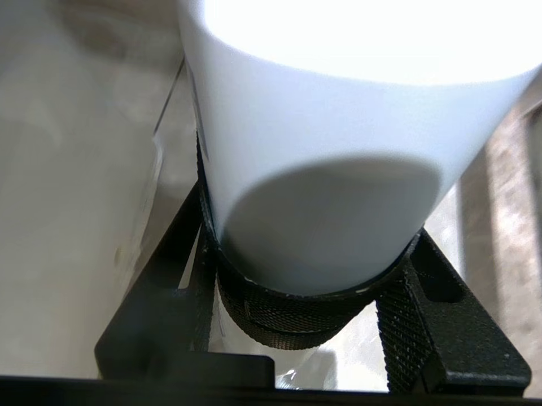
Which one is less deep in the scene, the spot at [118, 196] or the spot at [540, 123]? the spot at [118, 196]
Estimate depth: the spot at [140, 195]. 32.4 cm
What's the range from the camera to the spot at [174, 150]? 35.2 cm
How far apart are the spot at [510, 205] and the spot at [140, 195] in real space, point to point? 34.2 cm
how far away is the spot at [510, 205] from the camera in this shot 34.8 cm
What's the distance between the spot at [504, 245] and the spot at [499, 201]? 4.4 cm
